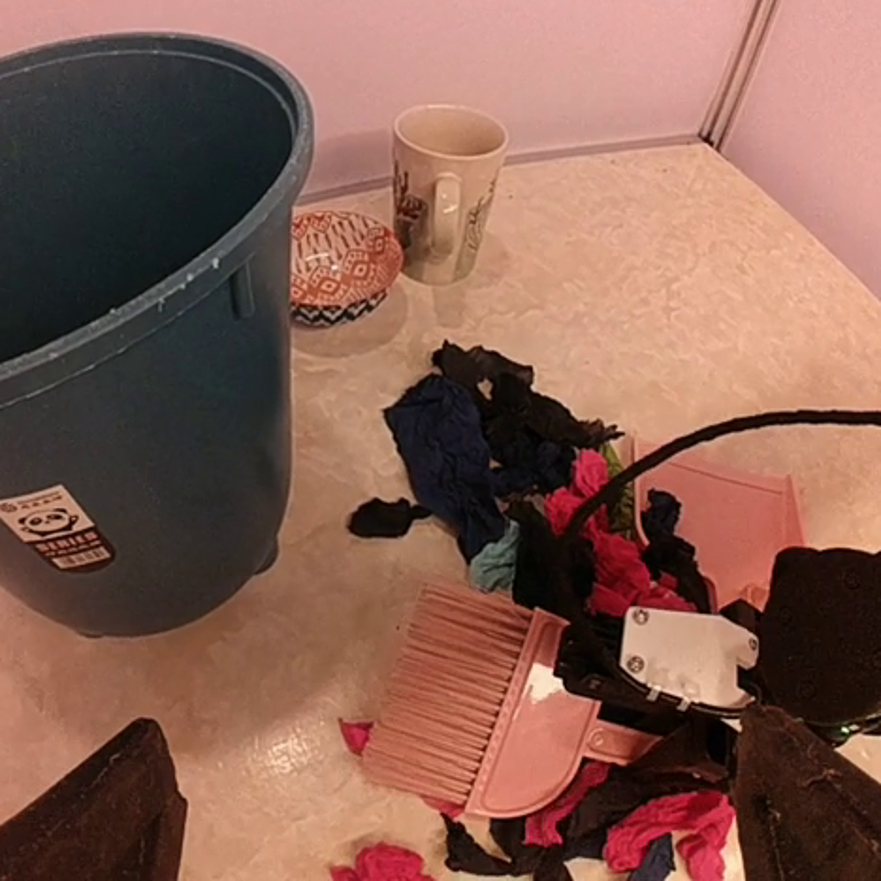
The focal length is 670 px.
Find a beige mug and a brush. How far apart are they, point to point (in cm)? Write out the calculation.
Beige mug: at (456, 202), depth ≈ 47.2 cm
Brush: at (480, 731), depth ≈ 34.1 cm
Offset in the image plane ≈ 33.4 cm
Depth offset = 47.2 - 34.1 = 13.1 cm
Distance = sqrt(offset in the image plane^2 + depth offset^2) = sqrt(33.4^2 + 13.1^2) = 35.9 cm
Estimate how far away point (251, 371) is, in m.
0.243
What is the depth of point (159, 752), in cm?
8.8
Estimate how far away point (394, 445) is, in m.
0.474
